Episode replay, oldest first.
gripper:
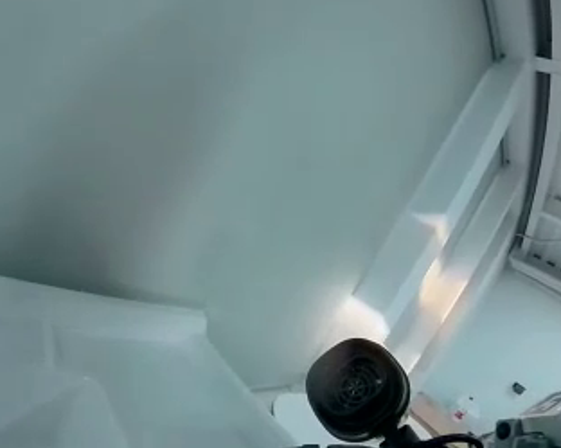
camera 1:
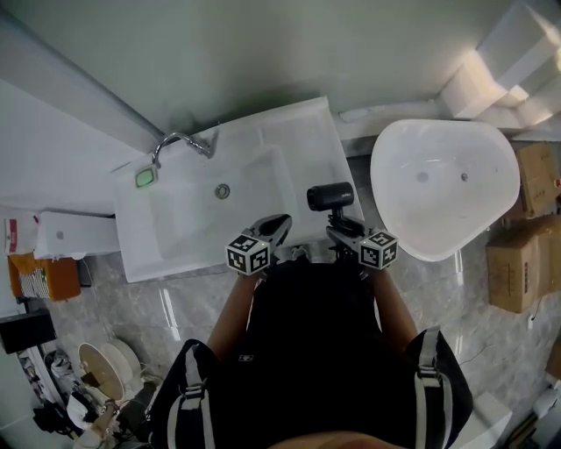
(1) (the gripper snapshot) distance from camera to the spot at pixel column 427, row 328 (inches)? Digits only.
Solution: 67.9
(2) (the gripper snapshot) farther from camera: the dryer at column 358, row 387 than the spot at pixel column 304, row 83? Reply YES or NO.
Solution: NO
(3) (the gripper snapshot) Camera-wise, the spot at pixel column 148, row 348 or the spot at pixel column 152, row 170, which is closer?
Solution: spot at pixel column 148, row 348
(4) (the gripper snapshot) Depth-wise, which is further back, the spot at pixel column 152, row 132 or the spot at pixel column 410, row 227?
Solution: spot at pixel column 410, row 227
